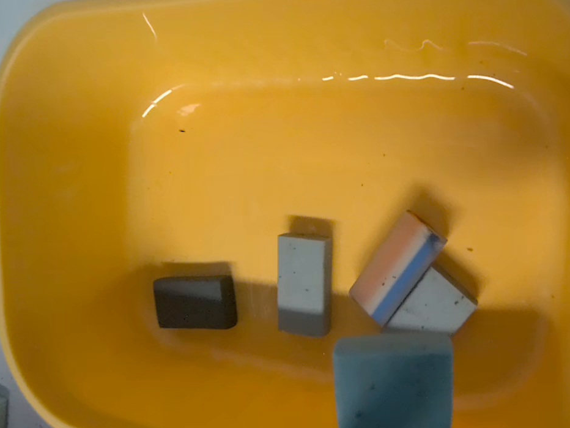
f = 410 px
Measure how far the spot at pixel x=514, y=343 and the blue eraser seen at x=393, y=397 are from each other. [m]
They're about 0.112 metres apart.
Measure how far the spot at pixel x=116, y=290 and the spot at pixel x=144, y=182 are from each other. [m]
They're about 0.057 metres apart.
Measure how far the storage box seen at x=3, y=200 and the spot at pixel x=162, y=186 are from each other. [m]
They're about 0.066 metres apart.
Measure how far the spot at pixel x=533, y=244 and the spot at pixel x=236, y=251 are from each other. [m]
They're about 0.147 metres apart.
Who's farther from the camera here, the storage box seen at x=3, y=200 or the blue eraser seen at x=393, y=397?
It would be the storage box.
